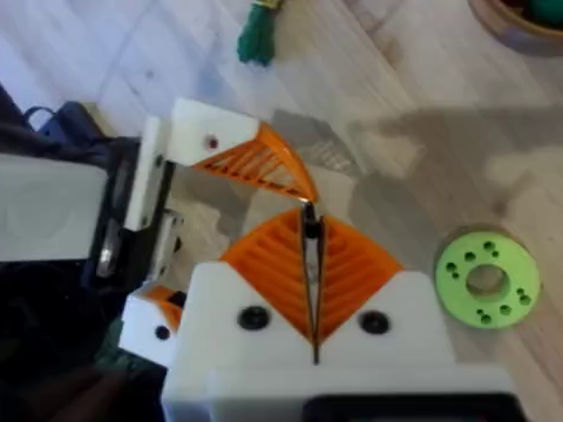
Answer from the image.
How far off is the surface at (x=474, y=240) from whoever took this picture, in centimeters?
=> About 38 centimeters
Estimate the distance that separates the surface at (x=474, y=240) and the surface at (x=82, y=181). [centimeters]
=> About 32 centimeters
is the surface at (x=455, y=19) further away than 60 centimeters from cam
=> No
